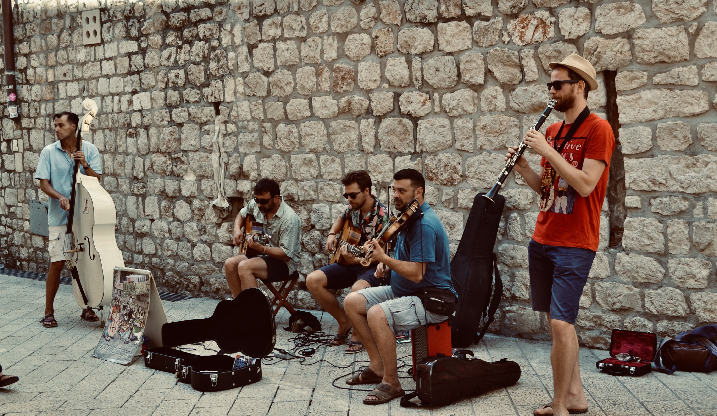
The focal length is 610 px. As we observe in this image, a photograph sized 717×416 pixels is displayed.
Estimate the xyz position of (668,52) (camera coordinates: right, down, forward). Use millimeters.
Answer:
(1985, -995, 3914)

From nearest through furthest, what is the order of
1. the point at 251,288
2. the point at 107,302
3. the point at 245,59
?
the point at 251,288, the point at 107,302, the point at 245,59

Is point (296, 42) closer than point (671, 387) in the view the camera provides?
No

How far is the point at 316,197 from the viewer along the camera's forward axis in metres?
5.52

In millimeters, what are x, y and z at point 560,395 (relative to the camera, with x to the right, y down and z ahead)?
(964, 896, 2910)

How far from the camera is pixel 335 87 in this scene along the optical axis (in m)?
5.34

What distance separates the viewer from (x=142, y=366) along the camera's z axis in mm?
4090

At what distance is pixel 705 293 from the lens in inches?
152

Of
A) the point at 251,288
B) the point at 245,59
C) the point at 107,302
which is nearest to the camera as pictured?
the point at 251,288

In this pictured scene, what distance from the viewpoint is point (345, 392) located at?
11.5ft

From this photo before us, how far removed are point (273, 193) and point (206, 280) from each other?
183cm

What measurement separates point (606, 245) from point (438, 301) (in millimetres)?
1535

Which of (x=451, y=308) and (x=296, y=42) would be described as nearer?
(x=451, y=308)

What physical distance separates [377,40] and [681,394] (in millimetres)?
3373

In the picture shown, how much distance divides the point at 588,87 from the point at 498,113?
1565 mm

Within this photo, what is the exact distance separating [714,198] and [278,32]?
3802 millimetres

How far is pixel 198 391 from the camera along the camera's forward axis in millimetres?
3592

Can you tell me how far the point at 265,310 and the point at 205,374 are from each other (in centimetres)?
55

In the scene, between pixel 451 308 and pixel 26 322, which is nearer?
pixel 451 308

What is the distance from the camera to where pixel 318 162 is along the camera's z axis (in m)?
5.49

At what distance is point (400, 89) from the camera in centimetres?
499

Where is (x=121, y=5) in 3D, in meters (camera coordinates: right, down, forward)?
(-2.61, -2.22, 6.71)

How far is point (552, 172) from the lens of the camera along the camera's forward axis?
9.95 feet
